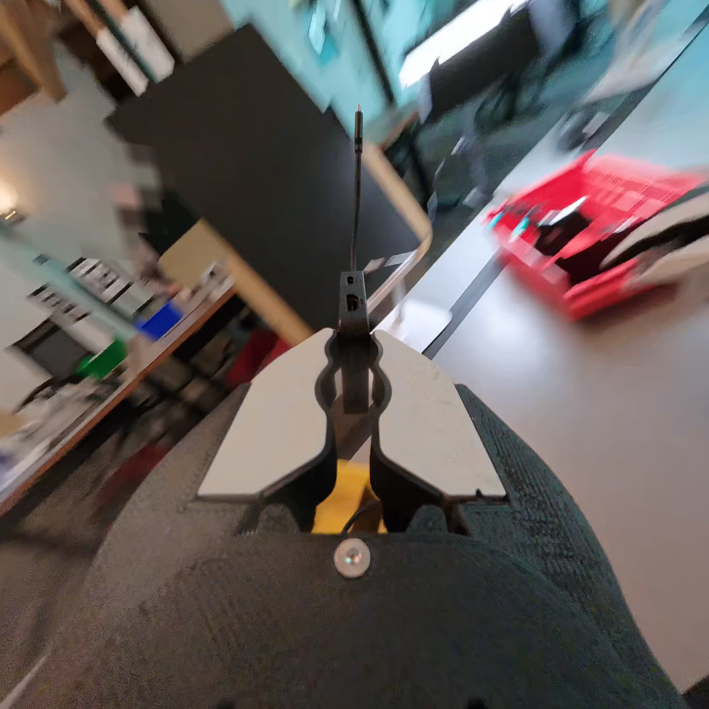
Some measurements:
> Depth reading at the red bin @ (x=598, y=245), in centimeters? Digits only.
47.0
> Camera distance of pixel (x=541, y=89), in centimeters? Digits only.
289.3
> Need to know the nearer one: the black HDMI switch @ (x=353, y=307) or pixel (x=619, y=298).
black HDMI switch @ (x=353, y=307)
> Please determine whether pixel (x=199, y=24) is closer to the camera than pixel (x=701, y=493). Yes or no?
No.
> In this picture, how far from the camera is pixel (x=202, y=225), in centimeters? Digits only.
145.9
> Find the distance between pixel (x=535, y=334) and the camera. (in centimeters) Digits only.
51.7
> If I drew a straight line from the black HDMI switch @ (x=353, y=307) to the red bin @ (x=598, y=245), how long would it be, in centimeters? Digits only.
52.8
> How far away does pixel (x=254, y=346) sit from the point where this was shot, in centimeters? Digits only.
208.4
